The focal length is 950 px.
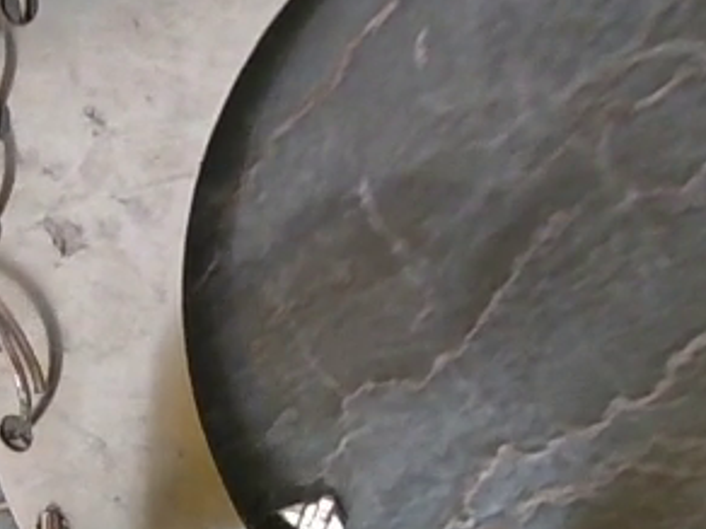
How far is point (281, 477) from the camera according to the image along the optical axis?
10.0cm

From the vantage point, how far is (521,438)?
9.1 cm

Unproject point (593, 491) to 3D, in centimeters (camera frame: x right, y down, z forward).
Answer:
(2.3, 2.2, 9.1)

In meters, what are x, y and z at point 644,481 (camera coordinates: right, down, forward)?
(0.027, 0.020, 0.089)

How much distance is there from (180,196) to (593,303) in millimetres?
39

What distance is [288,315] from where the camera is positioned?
0.094 meters

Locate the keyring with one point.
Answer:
(117, 83)

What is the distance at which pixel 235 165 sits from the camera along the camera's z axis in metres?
0.091

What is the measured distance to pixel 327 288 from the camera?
92 millimetres

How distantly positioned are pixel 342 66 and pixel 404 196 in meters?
0.013

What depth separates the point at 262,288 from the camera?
9.4 cm

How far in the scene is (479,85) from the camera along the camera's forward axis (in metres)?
0.083

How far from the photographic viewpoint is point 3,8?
3.49 inches

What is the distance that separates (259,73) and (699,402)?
0.050 m
